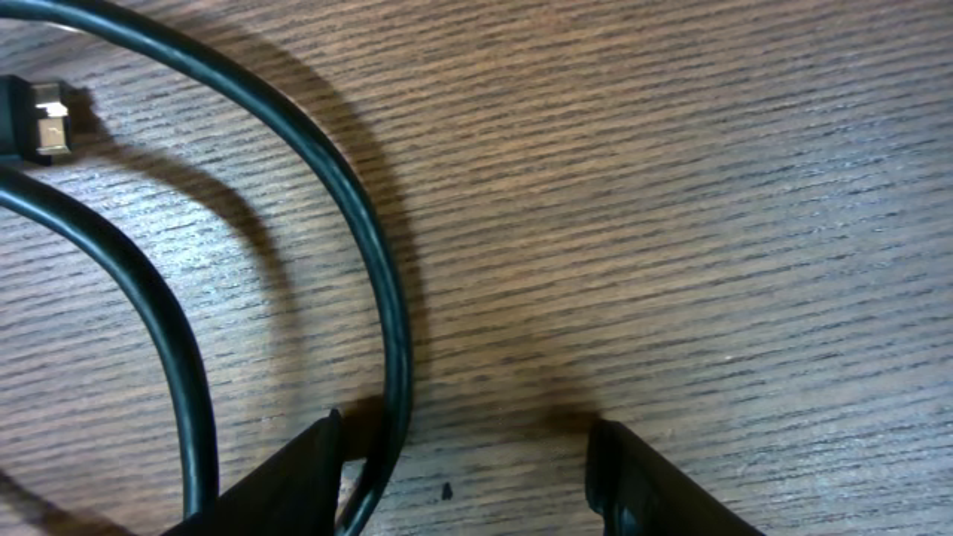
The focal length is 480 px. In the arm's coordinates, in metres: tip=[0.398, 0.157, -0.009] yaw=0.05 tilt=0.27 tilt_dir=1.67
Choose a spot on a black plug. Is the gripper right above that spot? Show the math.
Black plug: pixel (34, 113)
Going straight down, the gripper lands at: (471, 433)
Gap right in the image ≈ -0.081 m
Gap up in the image ≈ 0.062 m
Image right, in the arm's axes = (cos(yaw), sin(yaw)) = (cos(0.05), sin(0.05)) = (0.999, 0.050)
Image up, in the arm's axes = (-sin(yaw), cos(yaw)) = (-0.050, 0.999)
Move = gap right × image right + gap up × image up = -0.081 × (0.999, 0.050) + 0.062 × (-0.050, 0.999) = (-0.084, 0.058) m
Target = tip + move = (0.398, 0.157) + (-0.084, 0.058) = (0.314, 0.215) m
Distance to move = √((-0.084)² + 0.058²) = 0.102 m
Lined up (within 0.02 m)? 0.102 ≥ 0.02, so no
